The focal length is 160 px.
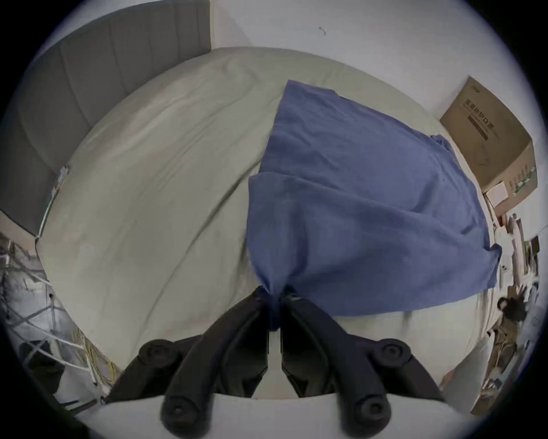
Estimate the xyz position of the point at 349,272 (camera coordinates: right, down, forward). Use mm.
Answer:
(70, 49, 136)

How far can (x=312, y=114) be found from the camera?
0.713ft

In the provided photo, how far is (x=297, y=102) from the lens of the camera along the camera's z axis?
0.751 ft

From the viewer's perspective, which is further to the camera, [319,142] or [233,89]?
[233,89]

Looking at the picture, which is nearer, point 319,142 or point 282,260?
point 282,260

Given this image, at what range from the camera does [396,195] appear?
0.563 ft

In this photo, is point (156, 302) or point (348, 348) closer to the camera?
point (348, 348)

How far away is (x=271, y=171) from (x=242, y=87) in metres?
0.23

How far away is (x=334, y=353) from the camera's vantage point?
0.04 m

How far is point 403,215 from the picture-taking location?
15.0 centimetres

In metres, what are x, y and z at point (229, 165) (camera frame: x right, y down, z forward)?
(-0.048, -0.058, 0.161)

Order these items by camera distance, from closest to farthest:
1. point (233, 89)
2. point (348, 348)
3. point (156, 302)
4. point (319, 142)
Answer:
1. point (348, 348)
2. point (156, 302)
3. point (319, 142)
4. point (233, 89)

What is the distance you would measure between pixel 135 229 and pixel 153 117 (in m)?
0.21

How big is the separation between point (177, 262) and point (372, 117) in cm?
40.0

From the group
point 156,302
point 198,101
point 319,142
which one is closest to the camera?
point 156,302

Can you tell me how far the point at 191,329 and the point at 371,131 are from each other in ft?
1.19

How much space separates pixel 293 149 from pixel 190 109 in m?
0.19

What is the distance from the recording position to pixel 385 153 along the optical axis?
20.4 cm

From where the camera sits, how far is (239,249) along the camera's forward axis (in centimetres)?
13.1

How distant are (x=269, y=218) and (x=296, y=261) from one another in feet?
0.14

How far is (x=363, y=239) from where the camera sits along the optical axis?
14.5cm

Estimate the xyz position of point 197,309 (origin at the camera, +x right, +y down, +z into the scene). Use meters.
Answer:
(-0.062, 0.072, 0.110)

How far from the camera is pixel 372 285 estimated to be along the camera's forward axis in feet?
0.43
